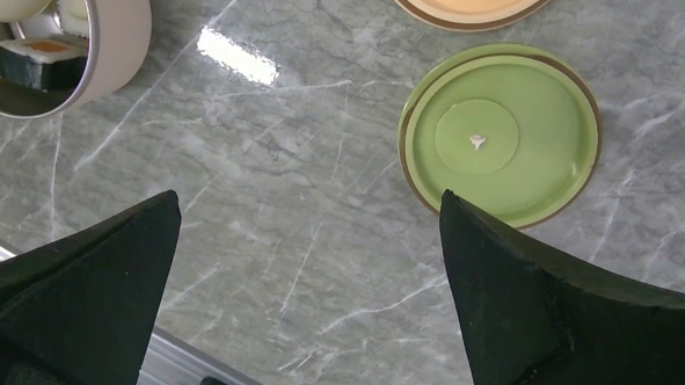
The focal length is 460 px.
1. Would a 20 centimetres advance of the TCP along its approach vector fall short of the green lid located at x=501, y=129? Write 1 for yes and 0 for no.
0
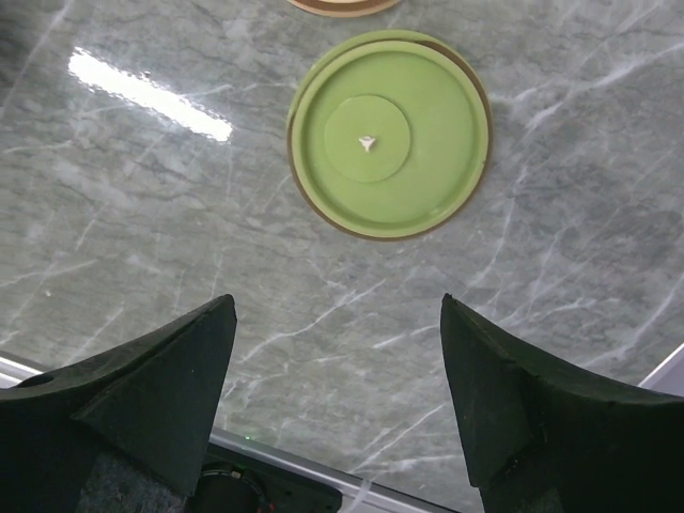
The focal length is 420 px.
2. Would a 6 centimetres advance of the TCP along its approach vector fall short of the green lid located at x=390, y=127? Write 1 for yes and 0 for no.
1
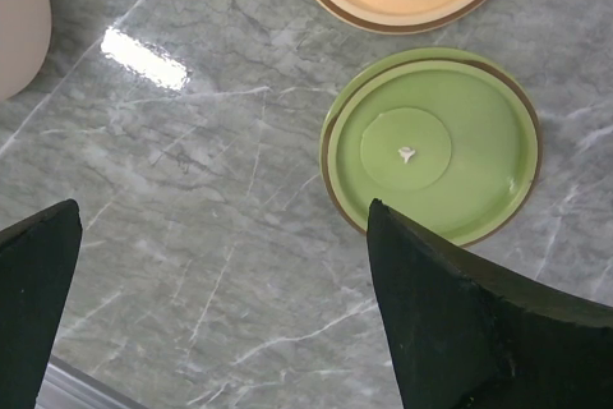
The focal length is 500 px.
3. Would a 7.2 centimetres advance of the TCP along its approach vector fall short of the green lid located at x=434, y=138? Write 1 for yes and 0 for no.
1
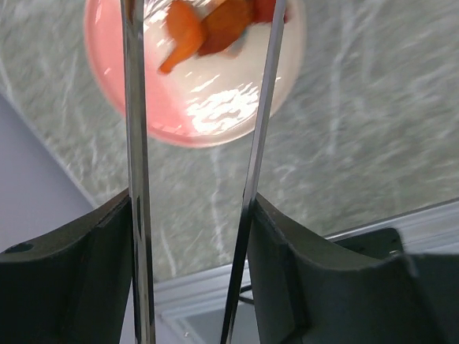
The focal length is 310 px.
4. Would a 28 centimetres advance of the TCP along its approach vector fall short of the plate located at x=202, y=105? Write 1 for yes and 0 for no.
0
